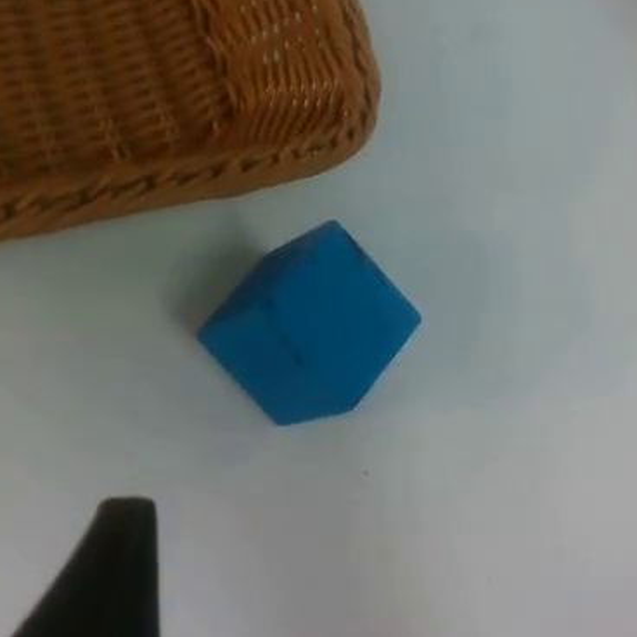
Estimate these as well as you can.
1. To pick up the blue cube, how wide is it across?
Options: 3.3 centimetres | 6.8 centimetres
6.8 centimetres
